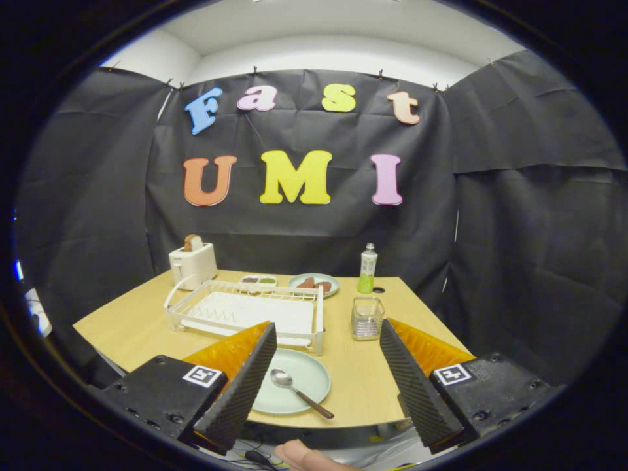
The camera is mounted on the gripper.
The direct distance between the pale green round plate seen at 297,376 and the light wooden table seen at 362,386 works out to 13 cm.
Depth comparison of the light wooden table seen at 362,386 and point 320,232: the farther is point 320,232.
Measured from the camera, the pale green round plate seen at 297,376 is 32 cm away.
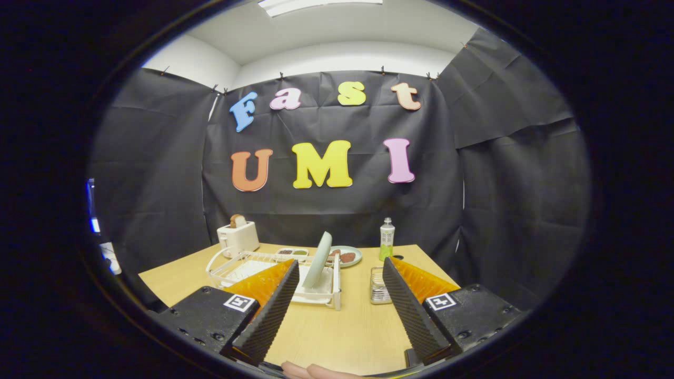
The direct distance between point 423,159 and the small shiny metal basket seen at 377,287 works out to 86 cm.
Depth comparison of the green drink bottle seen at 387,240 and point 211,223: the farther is point 211,223.
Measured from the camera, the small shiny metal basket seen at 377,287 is 36 cm away.
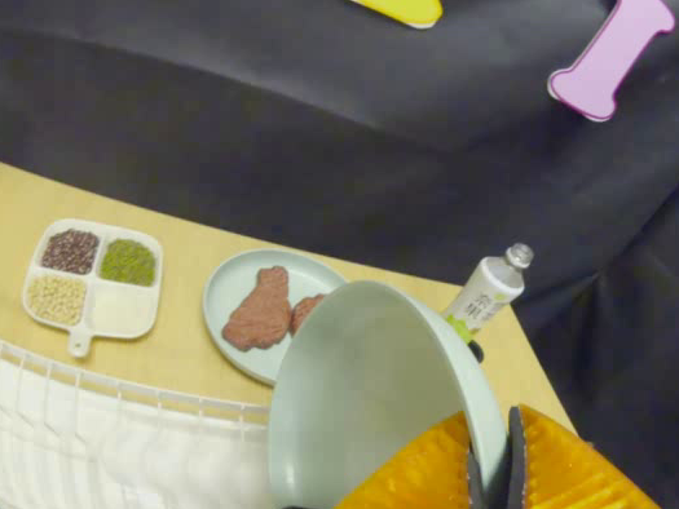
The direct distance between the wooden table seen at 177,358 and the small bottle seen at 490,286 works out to 35 cm.
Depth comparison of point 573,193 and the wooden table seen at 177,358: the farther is point 573,193.
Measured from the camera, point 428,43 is 49 cm away.
